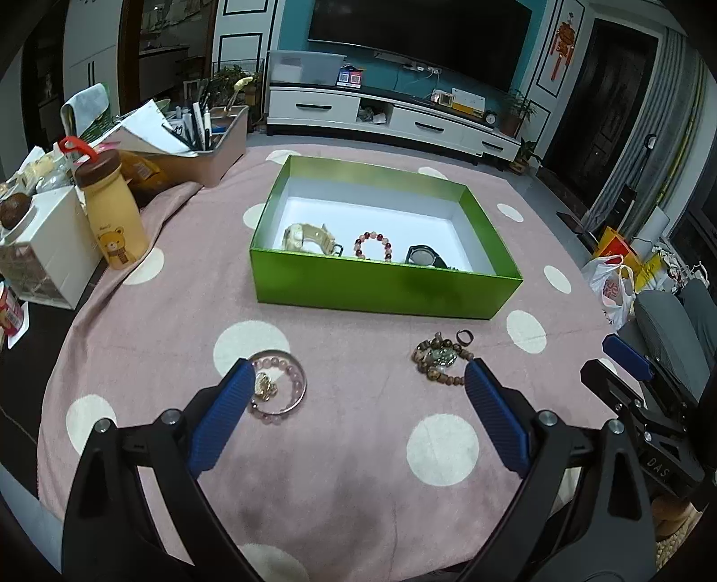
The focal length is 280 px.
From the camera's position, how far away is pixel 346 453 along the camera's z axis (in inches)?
7.44

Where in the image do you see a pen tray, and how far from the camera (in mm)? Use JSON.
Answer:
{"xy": [211, 143], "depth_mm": 373}

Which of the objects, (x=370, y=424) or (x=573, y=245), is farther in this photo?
(x=573, y=245)

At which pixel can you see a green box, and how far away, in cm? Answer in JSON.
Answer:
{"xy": [386, 282], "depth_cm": 25.2}

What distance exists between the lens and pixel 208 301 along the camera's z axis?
25.6 cm

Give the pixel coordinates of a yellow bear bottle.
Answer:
[112,211]

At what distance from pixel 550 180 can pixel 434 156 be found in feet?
4.961

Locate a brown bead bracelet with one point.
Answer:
(442, 358)

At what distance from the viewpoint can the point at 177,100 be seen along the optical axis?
7.742 ft

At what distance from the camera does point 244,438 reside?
180mm

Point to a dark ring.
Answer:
(465, 336)

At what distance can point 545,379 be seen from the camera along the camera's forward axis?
0.265m

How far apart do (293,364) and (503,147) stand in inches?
95.70

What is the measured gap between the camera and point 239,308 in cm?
25.9

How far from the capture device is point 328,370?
0.776 feet

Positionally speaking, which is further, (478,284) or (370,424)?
(478,284)

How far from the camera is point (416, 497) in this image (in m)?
0.170

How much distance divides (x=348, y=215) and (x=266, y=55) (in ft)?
6.267

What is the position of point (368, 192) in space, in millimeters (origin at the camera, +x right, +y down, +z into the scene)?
(15, -137, 400)

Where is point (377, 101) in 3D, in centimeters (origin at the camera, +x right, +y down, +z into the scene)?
(13.7, -128.6, 163.8)

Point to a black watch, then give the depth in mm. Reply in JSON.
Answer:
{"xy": [424, 255], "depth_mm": 331}

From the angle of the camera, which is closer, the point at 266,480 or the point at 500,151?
the point at 266,480

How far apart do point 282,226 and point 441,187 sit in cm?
24.4
